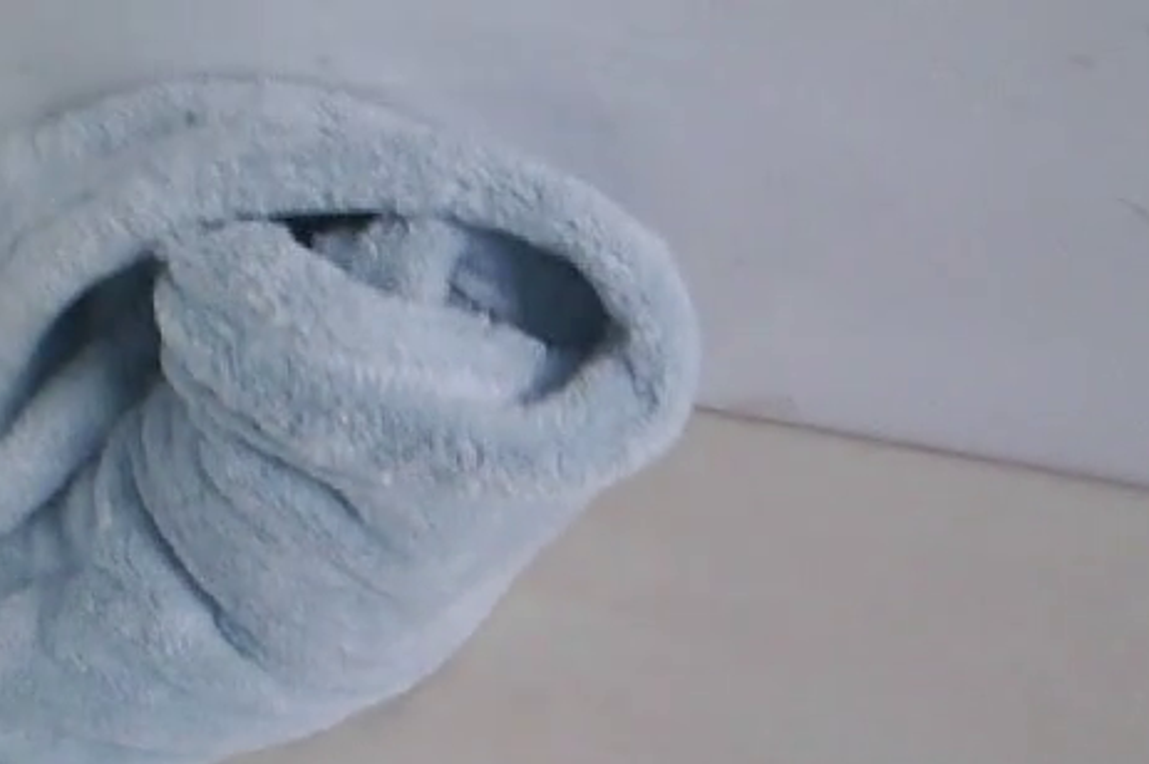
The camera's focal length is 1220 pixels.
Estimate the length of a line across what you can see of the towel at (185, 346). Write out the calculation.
Actual size: about 16.5 cm
Endpoints: (116, 98), (294, 738)
Apparent size = sqrt((294 - 116)^2 + (738 - 98)^2) = 664 px
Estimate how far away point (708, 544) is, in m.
0.307
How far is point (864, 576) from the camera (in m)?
0.287
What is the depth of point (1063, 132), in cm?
20.2
